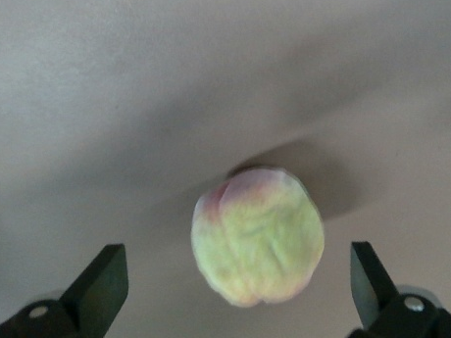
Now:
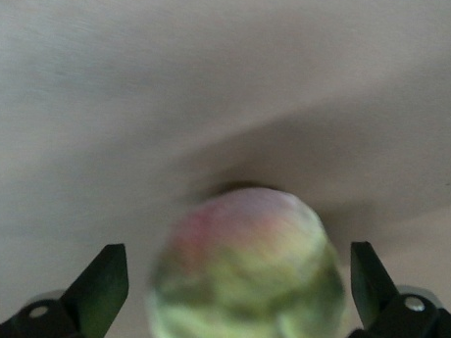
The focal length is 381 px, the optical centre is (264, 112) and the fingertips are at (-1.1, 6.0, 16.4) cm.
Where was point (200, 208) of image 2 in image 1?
[218, 185]
